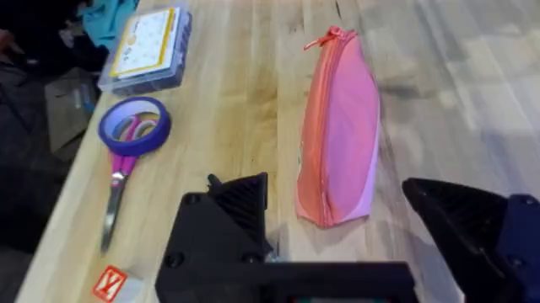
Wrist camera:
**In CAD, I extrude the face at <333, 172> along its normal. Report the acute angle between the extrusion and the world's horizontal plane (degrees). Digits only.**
24

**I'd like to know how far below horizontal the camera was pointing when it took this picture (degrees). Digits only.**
55

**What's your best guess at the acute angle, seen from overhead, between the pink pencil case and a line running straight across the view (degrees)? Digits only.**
80

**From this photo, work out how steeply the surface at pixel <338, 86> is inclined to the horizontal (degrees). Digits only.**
50

